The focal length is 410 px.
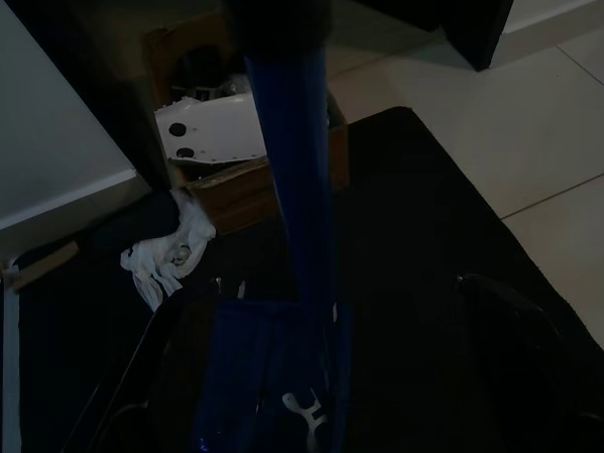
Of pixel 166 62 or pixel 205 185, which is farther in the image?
pixel 166 62

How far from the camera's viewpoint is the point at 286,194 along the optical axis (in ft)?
0.35

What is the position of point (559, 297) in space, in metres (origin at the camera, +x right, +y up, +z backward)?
(0.406, -0.111, -0.647)

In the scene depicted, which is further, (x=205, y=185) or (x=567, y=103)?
(x=567, y=103)

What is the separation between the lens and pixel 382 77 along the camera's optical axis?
3.042 feet

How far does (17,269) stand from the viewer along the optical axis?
2.538 ft

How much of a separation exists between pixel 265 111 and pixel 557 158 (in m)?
0.88

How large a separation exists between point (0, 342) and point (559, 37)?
127.9 cm

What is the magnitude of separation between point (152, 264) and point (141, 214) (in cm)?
10.3

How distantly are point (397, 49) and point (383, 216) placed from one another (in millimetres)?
467

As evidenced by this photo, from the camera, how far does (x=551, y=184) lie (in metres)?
0.77

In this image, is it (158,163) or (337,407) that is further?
(158,163)

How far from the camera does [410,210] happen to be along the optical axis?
2.431 feet

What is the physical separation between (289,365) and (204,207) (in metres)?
0.28

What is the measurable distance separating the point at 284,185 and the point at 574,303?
2.364 ft

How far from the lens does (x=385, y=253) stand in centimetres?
70.1

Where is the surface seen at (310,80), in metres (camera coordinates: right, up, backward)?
(0.002, 0.030, -0.084)

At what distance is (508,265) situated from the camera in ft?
2.23

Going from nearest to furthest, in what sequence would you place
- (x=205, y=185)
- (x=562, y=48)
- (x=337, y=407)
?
(x=337, y=407), (x=205, y=185), (x=562, y=48)

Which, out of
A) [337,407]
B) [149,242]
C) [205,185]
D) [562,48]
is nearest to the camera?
[337,407]

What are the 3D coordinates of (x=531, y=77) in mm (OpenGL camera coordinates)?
(504, 328, -891)

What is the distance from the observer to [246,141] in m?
0.69

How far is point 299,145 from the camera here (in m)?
0.09
